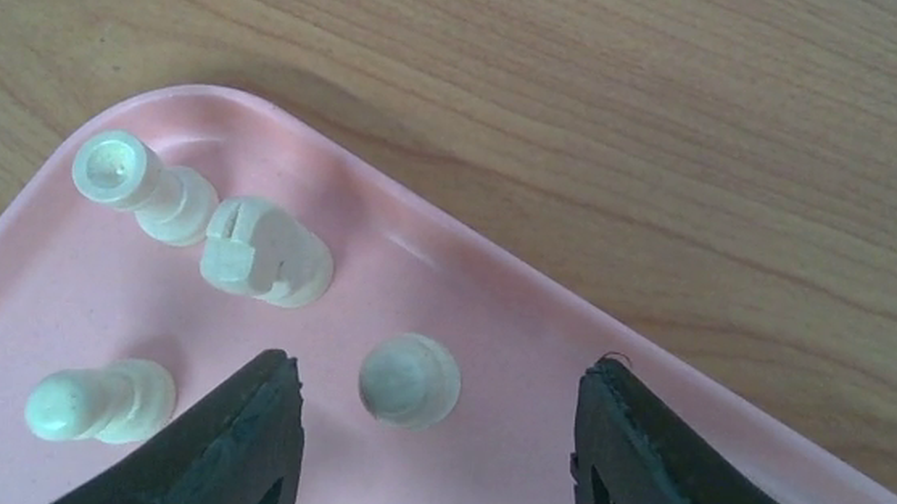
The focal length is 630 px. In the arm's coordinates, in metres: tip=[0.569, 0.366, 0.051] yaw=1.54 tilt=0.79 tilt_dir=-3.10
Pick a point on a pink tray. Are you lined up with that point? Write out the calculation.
Pink tray: at (66, 287)
Where the gripper would land if lowered vertically: (444, 389)
Error right in the picture ≈ -0.083 m
Error up in the picture ≈ 0.019 m
Picture right, in the arm's axes = (cos(yaw), sin(yaw)) = (cos(1.54), sin(1.54)) = (0.031, 1.000)
Picture up, in the arm's axes = (-sin(yaw), cos(yaw)) = (-1.000, 0.031)
Move = error right × picture right + error up × picture up = -0.083 × (0.031, 1.000) + 0.019 × (-1.000, 0.031) = (-0.022, -0.082) m
Goal = tip + move = (0.569, 0.366) + (-0.022, -0.082) = (0.547, 0.284) m
Distance to move = √((-0.022)² + (-0.082)²) = 0.085 m
Lined up (within 0.02 m)? 0.085 ≥ 0.02, so no
